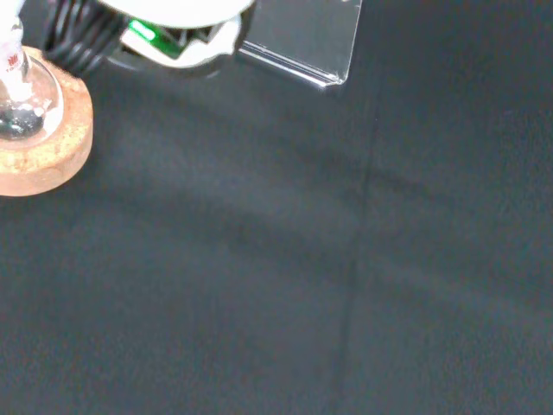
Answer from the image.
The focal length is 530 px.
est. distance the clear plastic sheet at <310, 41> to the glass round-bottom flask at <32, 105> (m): 0.216
